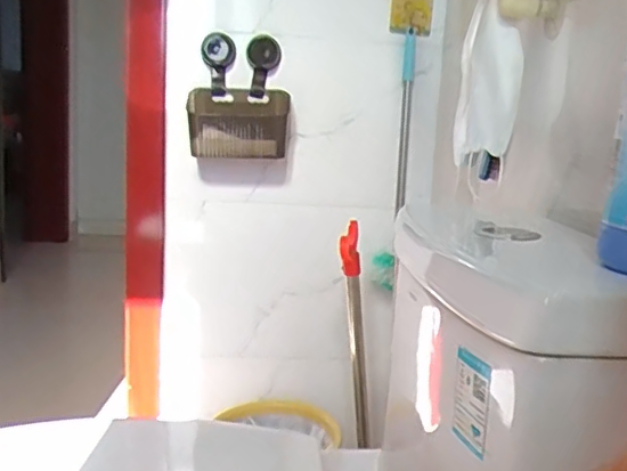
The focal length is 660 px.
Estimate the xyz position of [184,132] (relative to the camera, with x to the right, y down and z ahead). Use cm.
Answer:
(-23.6, -18.7, 121.5)

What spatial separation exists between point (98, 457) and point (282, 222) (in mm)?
666

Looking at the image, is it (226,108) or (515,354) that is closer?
(515,354)

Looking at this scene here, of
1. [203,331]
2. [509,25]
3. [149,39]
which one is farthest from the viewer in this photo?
[203,331]

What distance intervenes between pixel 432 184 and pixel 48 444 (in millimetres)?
779

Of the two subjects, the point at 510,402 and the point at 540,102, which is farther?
the point at 540,102

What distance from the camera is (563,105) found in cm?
78.0

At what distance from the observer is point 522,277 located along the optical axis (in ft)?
2.653

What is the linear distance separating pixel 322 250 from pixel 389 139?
0.825 feet

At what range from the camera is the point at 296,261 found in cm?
129.4

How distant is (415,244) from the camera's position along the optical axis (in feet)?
2.237

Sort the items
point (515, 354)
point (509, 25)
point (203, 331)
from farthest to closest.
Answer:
point (203, 331) > point (509, 25) > point (515, 354)

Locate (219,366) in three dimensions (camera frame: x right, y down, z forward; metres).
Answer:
(-0.180, 0.251, 1.284)

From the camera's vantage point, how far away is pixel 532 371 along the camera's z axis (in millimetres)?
401

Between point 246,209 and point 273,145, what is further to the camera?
point 246,209

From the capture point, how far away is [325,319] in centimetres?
132.4

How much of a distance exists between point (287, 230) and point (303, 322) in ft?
0.604

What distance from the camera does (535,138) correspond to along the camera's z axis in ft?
2.570

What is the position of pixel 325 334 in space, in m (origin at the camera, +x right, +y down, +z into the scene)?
(0.024, 0.198, 1.328)

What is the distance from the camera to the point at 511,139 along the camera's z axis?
770 mm

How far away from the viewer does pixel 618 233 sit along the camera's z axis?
17.17 inches

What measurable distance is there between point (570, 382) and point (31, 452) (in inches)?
25.32

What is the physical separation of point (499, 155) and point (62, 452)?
0.627 metres
